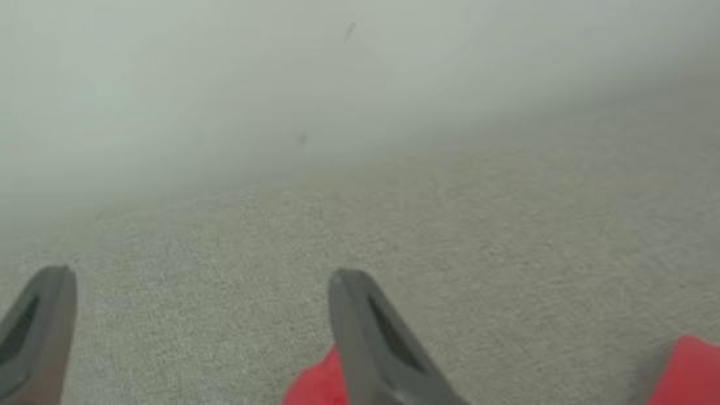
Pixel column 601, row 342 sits 28.6 centimetres from the camera.
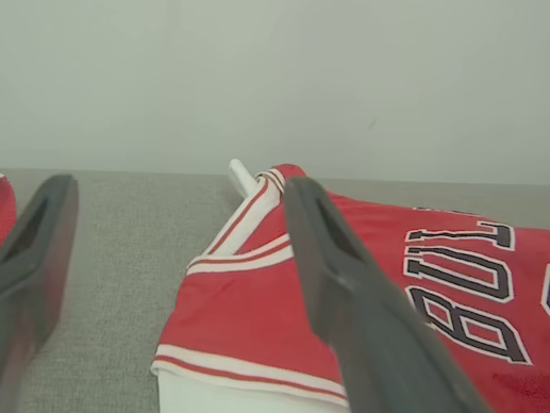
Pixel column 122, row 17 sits 57.3 centimetres from the camera.
